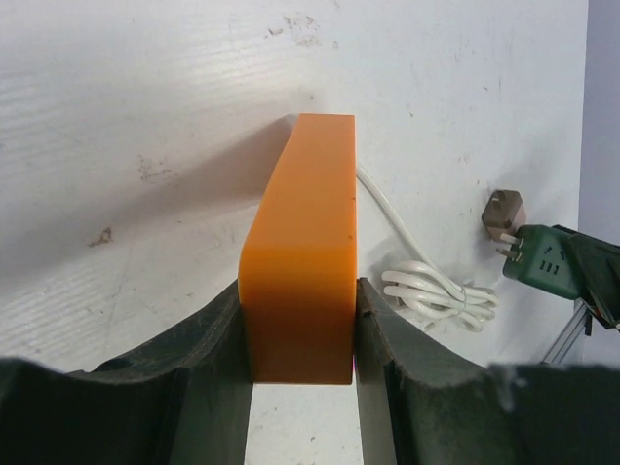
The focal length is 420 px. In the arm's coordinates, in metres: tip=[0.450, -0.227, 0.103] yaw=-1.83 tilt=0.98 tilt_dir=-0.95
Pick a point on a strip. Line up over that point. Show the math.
Strip: at (304, 259)
Going straight down, the gripper lands at: (185, 243)
Gap right in the picture ~ -0.023 m, after correcting for the viewing angle (in raw pixels, the point is right of the landing spot)
Gap up in the picture ~ 0.018 m, after correcting for the viewing angle (in raw pixels, the point is below the landing spot)
Picture right, in the arm's axes = (cos(yaw), sin(yaw)) = (cos(-1.83), sin(-1.83)) = (-0.256, -0.967)
Picture up, in the arm's axes = (-sin(yaw), cos(yaw)) = (0.967, -0.256)
Move = gap right * picture right + gap up * picture up = -0.023 * (-0.256, -0.967) + 0.018 * (0.967, -0.256) = (0.023, 0.018) m
Goal = tip + move = (0.450, -0.227) + (0.023, 0.018) = (0.473, -0.209) m
Distance to move = sqrt(0.023**2 + 0.018**2) = 0.029 m
Lined up to begin with (within 0.02 m)? 0.029 >= 0.02, so no
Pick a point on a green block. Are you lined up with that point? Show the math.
Green block: at (543, 263)
Going straight down, the gripper lands at: (185, 243)
Gap right in the picture ~ 0.307 m
Gap up in the picture ~ -0.051 m
Picture right, in the arm's axes = (cos(yaw), sin(yaw)) = (cos(-1.83), sin(-1.83)) = (-0.256, -0.967)
Picture up, in the arm's axes = (-sin(yaw), cos(yaw)) = (0.967, -0.256)
Move = gap right * picture right + gap up * picture up = 0.307 * (-0.256, -0.967) + (-0.051) * (0.967, -0.256) = (-0.128, -0.284) m
Goal = tip + move = (0.450, -0.227) + (-0.128, -0.284) = (0.322, -0.511) m
Distance to move = sqrt((-0.128)**2 + (-0.284)**2) = 0.312 m
Lined up (within 0.02 m)? 0.312 >= 0.02, so no
